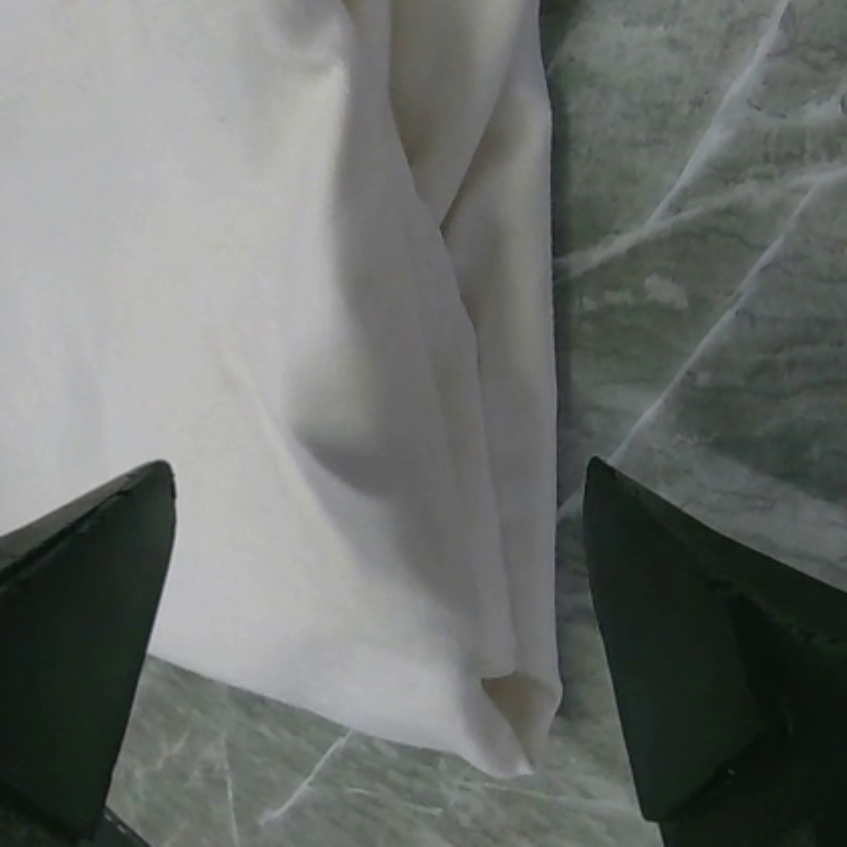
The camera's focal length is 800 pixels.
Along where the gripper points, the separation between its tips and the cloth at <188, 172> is 5.9 cm.
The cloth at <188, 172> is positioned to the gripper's left.
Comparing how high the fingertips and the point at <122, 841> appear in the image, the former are higher.
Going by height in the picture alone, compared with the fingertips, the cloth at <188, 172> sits higher.
